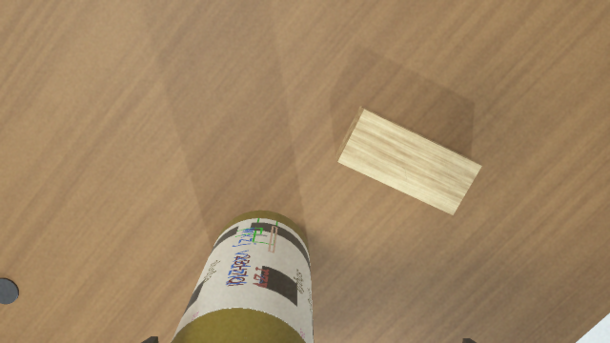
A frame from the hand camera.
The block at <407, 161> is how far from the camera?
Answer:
26.7 centimetres
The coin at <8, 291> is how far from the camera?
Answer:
30.3 centimetres
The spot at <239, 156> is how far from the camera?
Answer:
28.3 centimetres
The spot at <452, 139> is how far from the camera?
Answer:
28.2 centimetres
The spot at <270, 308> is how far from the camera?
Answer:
18.5 centimetres
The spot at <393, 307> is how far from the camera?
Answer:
31.1 centimetres
